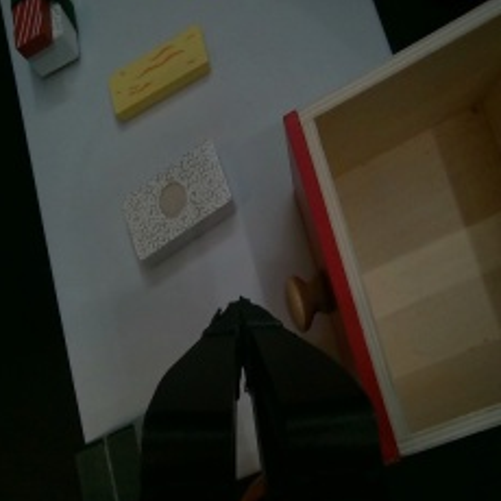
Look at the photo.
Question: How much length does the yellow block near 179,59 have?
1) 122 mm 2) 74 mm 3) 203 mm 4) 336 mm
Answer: 2) 74 mm

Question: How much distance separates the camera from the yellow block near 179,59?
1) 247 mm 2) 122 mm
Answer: 1) 247 mm

